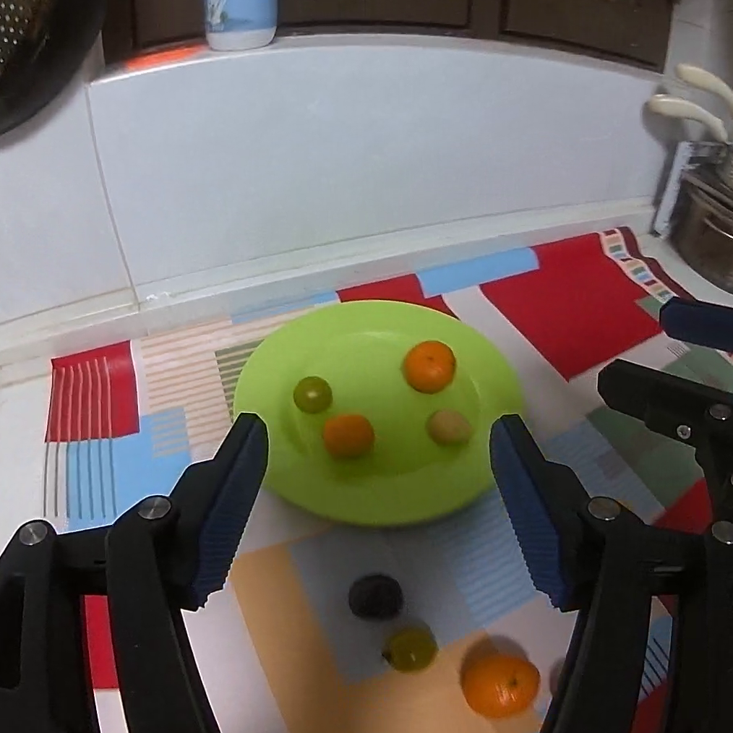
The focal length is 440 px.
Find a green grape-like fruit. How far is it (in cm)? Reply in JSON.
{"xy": [312, 395], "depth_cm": 31.6}
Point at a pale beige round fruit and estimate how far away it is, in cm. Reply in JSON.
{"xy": [449, 427], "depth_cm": 29.6}
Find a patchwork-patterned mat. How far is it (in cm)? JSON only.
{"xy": [572, 310], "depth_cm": 44.1}
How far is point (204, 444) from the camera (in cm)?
30.2
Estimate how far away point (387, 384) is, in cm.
35.2
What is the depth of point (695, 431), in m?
0.097
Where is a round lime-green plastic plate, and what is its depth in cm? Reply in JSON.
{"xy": [377, 494], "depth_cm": 26.8}
